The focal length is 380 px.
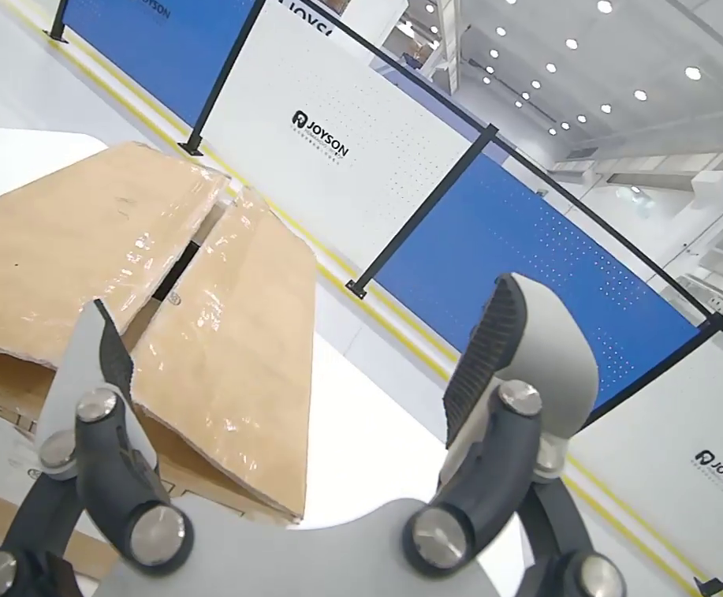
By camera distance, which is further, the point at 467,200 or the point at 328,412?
the point at 467,200

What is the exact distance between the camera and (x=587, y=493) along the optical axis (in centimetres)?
233.9

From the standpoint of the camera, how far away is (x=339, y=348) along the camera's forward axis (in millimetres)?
1827

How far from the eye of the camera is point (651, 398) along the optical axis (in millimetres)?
2222

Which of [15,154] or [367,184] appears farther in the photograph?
[367,184]

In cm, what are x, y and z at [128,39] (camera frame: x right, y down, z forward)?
(-153.2, -168.1, 216.4)

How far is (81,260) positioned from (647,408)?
8.943 feet

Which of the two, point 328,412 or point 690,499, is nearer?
point 328,412

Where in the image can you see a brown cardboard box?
[55, 254]

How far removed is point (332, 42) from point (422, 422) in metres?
2.033

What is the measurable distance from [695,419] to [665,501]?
556 millimetres

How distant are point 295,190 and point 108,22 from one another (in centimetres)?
172.3

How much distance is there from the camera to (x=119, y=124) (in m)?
1.996

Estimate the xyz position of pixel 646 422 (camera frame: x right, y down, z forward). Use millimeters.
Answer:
(1541, 680, 2278)

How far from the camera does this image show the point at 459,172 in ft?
6.948

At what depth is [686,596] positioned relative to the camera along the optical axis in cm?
221.5

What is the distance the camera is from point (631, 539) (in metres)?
2.287

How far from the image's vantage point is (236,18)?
2001mm
